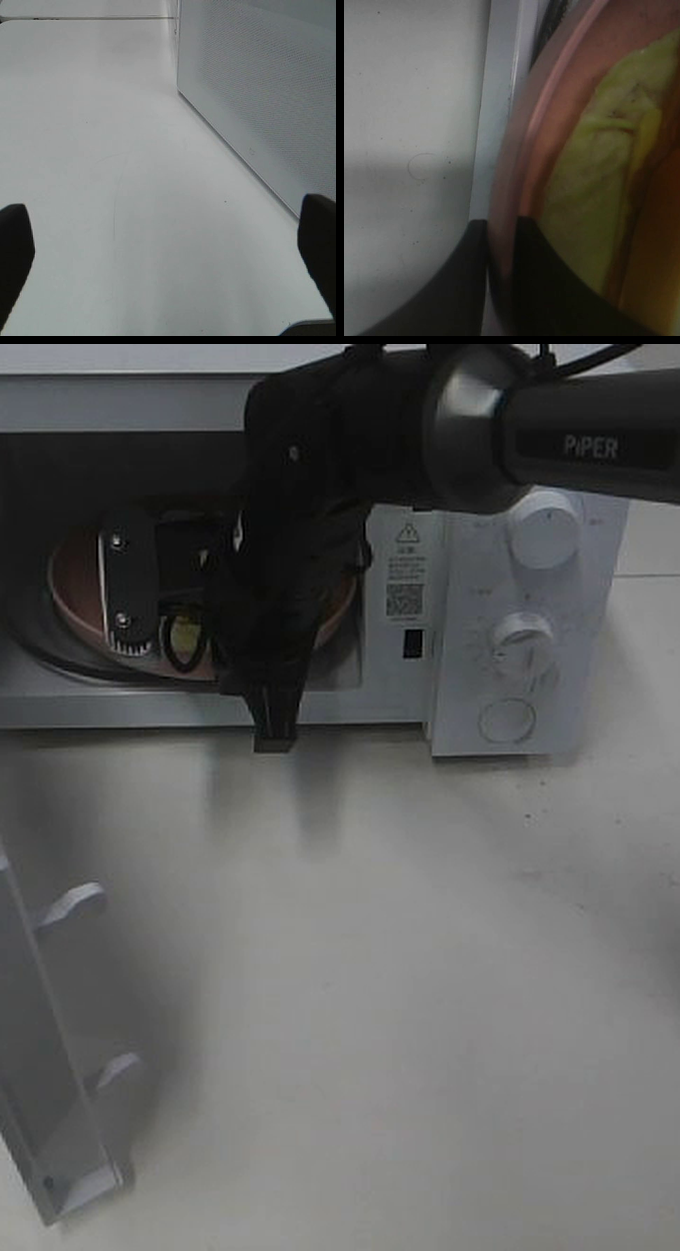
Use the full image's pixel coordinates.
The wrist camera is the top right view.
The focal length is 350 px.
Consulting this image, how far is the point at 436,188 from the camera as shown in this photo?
6.99 inches

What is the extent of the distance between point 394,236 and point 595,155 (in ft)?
0.344

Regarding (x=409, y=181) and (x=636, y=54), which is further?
(x=409, y=181)

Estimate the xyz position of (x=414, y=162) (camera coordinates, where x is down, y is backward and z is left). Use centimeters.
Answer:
(-0.3, -17.0, 4.8)

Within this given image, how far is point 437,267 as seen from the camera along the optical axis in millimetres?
184

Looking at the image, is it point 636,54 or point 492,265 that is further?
point 636,54

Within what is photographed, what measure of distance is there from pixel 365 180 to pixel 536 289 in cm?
11.2

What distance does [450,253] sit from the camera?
18.7 cm

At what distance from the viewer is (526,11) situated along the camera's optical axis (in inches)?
5.31

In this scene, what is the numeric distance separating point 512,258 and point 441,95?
0.100m

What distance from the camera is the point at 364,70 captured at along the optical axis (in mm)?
153

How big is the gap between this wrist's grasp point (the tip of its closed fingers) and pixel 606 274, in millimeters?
40

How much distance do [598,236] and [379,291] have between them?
110 mm

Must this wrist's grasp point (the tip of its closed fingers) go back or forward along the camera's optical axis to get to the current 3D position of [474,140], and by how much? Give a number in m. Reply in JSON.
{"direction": "forward", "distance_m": 0.062}

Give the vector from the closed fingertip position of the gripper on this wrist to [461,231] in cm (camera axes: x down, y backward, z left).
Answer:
(0.7, -6.6, 2.3)

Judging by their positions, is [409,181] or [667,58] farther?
[409,181]

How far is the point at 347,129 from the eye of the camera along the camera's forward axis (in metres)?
0.154

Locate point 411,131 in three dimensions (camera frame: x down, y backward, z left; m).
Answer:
(-0.018, -0.167, 0.049)

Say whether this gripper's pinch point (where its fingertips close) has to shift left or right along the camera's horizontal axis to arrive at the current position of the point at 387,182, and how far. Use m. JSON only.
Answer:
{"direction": "left", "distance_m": 0.055}

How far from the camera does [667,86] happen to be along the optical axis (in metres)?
0.132

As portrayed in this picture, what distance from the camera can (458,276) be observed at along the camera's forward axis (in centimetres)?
8.2

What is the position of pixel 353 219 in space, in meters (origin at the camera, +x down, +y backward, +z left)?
(0.024, -0.161, 0.073)

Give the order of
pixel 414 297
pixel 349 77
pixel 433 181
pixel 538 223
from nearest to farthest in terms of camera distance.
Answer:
pixel 414 297, pixel 538 223, pixel 349 77, pixel 433 181

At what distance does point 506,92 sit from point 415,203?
0.074 metres

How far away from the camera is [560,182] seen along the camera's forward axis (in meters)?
0.127

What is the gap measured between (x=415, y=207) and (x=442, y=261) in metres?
0.033

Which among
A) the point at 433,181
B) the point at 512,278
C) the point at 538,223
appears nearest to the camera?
the point at 512,278
